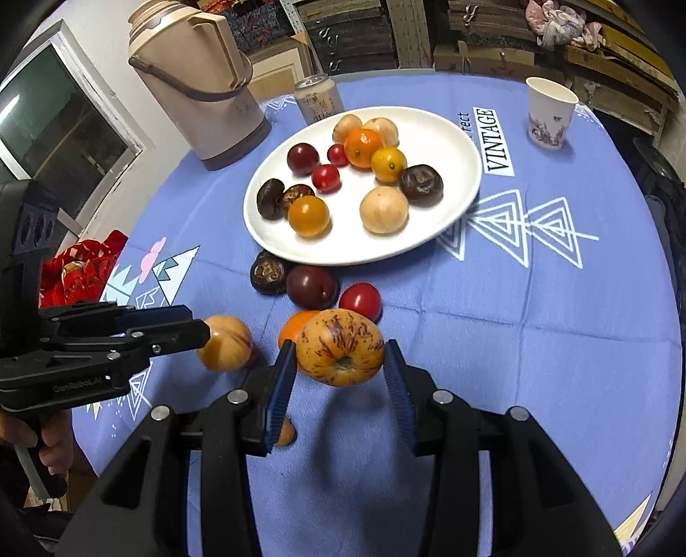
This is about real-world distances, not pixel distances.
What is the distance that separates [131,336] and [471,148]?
1.035 ft

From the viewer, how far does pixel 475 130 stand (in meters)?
0.280

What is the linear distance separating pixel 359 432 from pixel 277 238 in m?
0.195

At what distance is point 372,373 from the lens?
11.4 cm

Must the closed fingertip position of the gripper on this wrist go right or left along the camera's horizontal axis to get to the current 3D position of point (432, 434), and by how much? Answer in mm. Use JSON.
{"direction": "right", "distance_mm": 26}

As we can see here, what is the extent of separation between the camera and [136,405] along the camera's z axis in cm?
23.5

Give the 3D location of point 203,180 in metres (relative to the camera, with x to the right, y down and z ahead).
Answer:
(-0.258, -0.195, 0.429)

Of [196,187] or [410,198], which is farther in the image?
[196,187]

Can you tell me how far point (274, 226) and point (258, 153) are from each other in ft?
0.731

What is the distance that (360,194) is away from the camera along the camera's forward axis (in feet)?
0.876

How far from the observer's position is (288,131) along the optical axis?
0.410 m

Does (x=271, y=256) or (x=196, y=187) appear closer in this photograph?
(x=271, y=256)

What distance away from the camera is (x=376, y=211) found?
21.2cm

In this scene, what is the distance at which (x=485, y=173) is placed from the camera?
241 mm

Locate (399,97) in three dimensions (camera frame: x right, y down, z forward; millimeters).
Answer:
(106, -321, 365)

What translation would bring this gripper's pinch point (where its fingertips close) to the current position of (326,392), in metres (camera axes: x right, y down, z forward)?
(-0.010, 0.048, 0.060)

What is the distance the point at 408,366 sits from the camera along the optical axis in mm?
96

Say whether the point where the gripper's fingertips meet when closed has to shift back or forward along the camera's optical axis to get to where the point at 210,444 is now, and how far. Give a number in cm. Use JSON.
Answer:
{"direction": "back", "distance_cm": 7.4}

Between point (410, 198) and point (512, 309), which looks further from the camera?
point (410, 198)

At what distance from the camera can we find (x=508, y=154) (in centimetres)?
24.4

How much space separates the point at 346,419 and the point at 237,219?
27.5cm

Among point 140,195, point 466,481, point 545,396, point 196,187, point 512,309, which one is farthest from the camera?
point 140,195

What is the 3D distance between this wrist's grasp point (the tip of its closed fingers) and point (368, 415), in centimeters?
7.6

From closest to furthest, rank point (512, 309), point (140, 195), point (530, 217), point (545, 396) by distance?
point (545, 396) → point (512, 309) → point (530, 217) → point (140, 195)

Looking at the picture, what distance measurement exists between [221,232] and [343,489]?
321 mm

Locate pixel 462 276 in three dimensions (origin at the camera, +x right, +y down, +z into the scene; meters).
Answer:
(0.102, -0.005, 0.199)

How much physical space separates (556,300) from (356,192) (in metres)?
0.223
